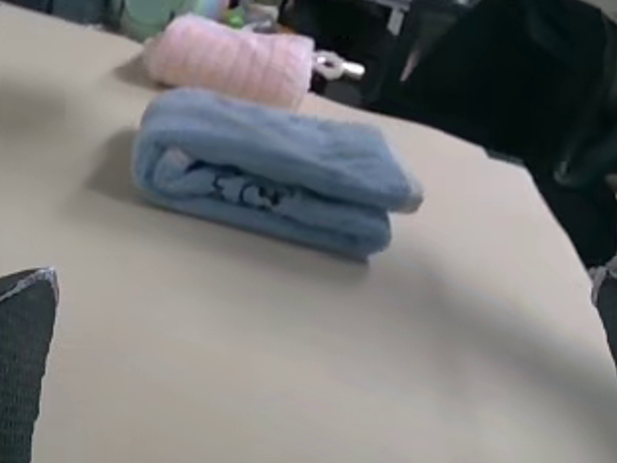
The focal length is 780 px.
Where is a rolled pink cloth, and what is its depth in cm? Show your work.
Location: (225, 62)
Opposite edges: (146, 44), (310, 75)
Span in pixels = sqrt((310 - 146)**2 + (75 - 44)**2) = 167 px
Actual span ~ 13.6 cm
Depth = focal length * actual span / span in pixels = 780 * 13.6 / 167 = 63.5 cm
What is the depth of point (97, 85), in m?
0.589
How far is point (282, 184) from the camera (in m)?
0.416
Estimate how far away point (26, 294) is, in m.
0.091
